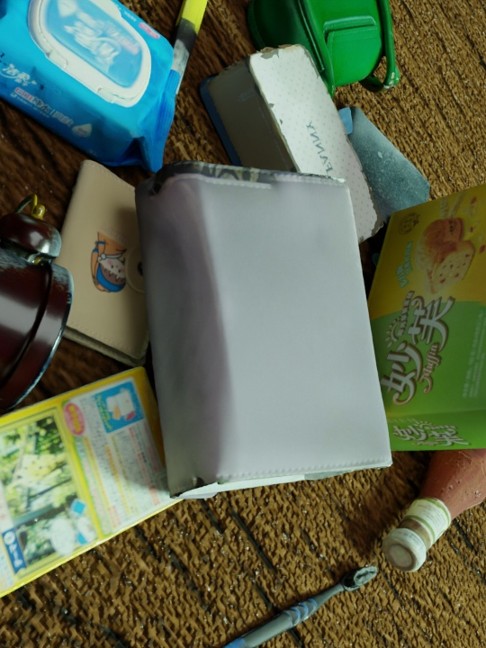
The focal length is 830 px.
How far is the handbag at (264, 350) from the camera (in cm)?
52.6
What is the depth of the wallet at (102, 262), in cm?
53.0
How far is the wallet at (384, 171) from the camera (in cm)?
76.4
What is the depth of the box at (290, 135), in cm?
65.4
